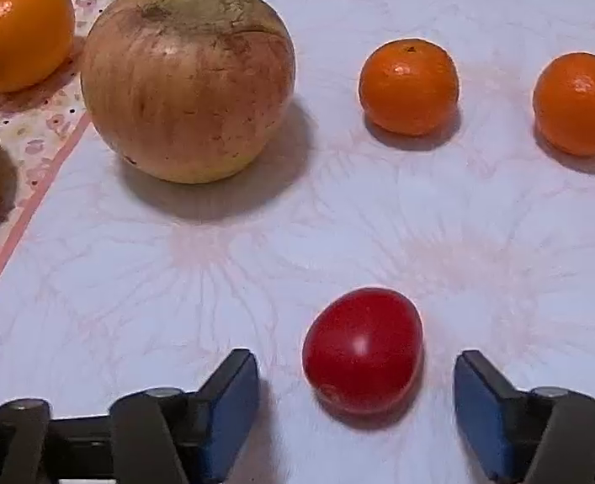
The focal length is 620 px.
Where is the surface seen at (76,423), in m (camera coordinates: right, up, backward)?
(-0.038, -0.031, -0.099)

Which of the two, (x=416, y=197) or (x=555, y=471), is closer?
(x=555, y=471)

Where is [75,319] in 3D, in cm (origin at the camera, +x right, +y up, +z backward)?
(-7.1, -2.5, -19.1)

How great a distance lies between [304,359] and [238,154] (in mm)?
70

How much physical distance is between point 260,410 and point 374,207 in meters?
0.08

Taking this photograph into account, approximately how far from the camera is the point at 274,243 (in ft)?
0.66

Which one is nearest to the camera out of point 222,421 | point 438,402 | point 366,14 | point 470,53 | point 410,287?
point 222,421

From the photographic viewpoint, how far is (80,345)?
0.606 feet

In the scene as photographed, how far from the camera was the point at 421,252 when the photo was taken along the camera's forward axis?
0.19 meters

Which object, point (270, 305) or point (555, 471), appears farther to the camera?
point (270, 305)

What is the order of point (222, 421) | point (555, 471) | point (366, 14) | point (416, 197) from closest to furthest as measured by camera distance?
point (555, 471), point (222, 421), point (416, 197), point (366, 14)

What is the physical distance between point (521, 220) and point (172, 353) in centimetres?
11.8

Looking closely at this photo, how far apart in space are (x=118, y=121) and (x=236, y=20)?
0.155 feet

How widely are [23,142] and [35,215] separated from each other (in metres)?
0.04

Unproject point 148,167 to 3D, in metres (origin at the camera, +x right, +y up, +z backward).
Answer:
(-0.048, 0.023, -0.197)

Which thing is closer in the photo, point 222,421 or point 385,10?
point 222,421

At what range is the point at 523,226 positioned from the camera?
0.20m

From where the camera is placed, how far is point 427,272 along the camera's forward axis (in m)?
0.19

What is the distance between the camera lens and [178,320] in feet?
0.62

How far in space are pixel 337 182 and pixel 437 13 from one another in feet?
0.36

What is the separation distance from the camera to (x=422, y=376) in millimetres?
169

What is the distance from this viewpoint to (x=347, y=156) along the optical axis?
220mm

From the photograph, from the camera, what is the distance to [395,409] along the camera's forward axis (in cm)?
16.5
